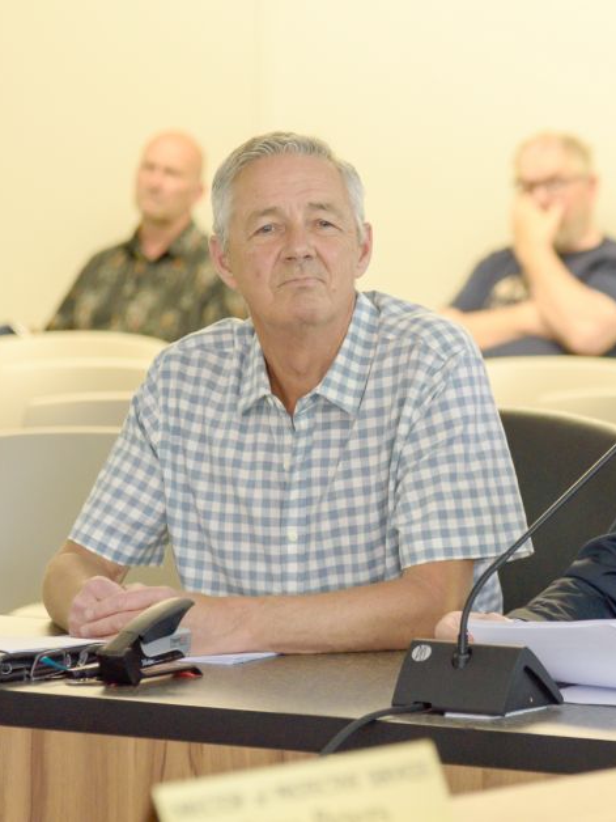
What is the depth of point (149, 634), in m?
3.671
